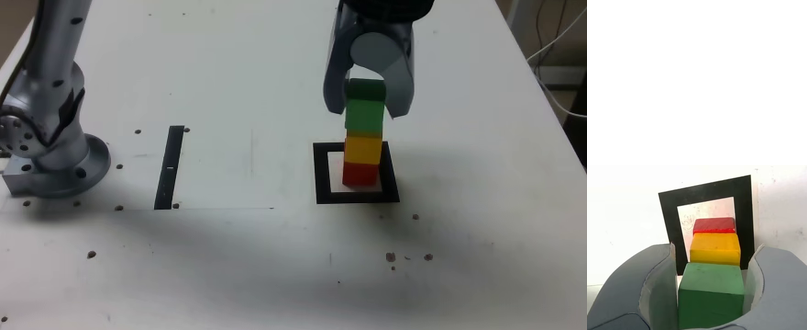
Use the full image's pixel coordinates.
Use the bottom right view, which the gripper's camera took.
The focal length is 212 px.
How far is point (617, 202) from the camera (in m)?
0.25
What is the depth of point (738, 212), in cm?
22.8
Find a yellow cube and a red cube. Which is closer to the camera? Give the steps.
Yellow cube: at (714, 249), depth ≈ 17.0 cm
Red cube: at (714, 226), depth ≈ 20.9 cm
Comparison: 17.0 < 20.9
Answer: yellow cube
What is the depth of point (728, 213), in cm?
23.1
